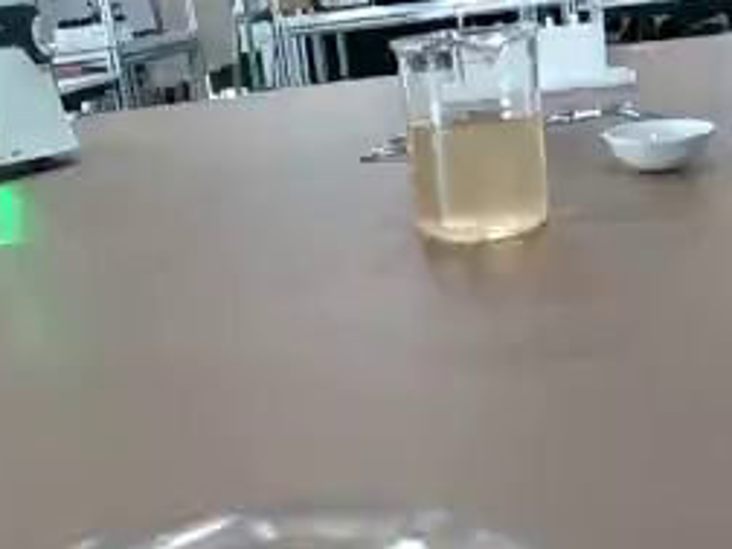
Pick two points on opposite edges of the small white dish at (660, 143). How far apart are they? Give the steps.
True size ≈ 5.8 cm
Edges: (608, 146), (707, 146)
Size in the image = 707 - 608 = 99 px
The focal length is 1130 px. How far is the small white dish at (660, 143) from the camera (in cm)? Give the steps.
Depth = focal length * true size / size in the image = 1130 * 5.8 / 99 = 66.2 cm
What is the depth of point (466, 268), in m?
0.53
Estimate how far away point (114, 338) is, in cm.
48.0
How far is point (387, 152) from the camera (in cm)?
90.7
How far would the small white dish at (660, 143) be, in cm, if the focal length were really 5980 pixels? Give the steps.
Depth = focal length * true size / size in the image = 5980 * 5.8 / 99 = 350.3 cm
